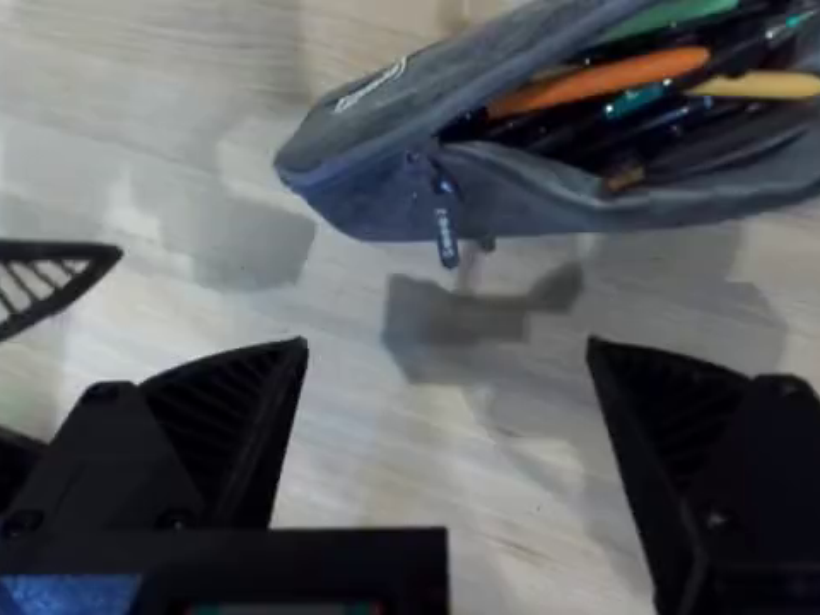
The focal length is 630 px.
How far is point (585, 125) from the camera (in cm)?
25.1
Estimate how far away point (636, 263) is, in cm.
30.0
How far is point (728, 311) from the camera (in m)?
0.294
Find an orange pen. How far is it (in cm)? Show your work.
Location: (663, 65)
Opposite edges: (487, 109), (709, 54)
Size in pixels = sqrt((709 - 487)^2 + (109 - 54)^2) = 229 px
Real size ≈ 8.5 cm
Depth = focal length * real size / size in pixels = 630 * 8.5 / 229 = 23.4 cm
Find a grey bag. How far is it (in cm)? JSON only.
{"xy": [398, 187], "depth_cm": 24.7}
